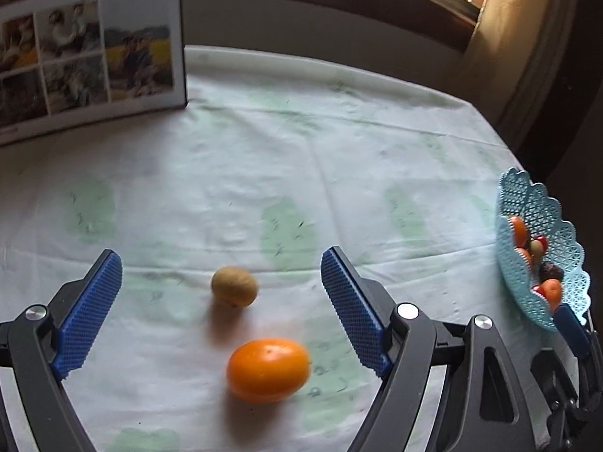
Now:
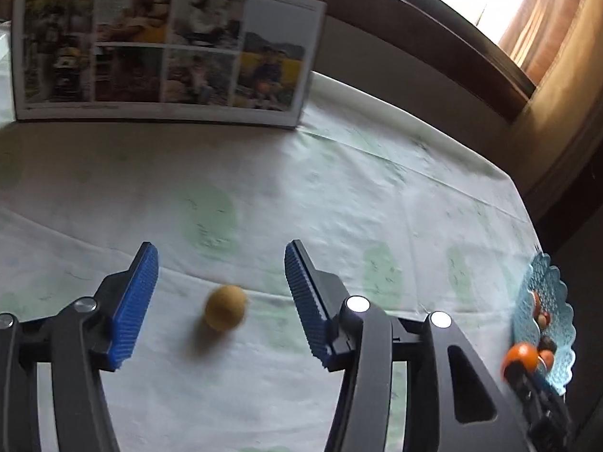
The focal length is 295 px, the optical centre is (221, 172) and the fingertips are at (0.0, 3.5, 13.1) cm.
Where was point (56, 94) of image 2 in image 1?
out of view
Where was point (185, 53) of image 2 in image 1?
[56, 66]
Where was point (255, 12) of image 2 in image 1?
[108, 9]
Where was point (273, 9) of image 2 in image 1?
[125, 1]
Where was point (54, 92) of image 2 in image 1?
out of view
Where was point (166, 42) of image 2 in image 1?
[38, 62]
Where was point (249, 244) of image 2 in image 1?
[124, 223]
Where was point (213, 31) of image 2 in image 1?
[75, 39]
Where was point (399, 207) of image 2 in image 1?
[310, 156]
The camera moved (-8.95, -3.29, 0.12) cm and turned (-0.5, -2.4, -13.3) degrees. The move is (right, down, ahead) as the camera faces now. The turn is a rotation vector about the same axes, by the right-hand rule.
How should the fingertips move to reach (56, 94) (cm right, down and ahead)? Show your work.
In image 1: out of view, so can't triangulate
Depth by eye ≈ 23.1 cm
Right of the camera ≈ -15.0 cm
Down from the camera ≈ -7.1 cm
Offset = (right, down, depth) - fingertips = (-15.0, -7.1, 23.1) - (0.0, 3.5, 13.1) = (-15.0, -10.6, 10.0) cm
Between the fingers? no
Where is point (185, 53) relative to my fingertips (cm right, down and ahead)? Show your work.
In image 1: (56, 66)
Lens distortion: too large to triangulate
Depth by eye ≈ 24.4 cm
Right of the camera ≈ -3.2 cm
Down from the camera ≈ -10.5 cm
Offset = (right, down, depth) - fingertips = (-3.2, -10.5, 24.4) - (0.0, 3.5, 13.1) = (-3.2, -14.0, 11.3) cm
Between the fingers? no
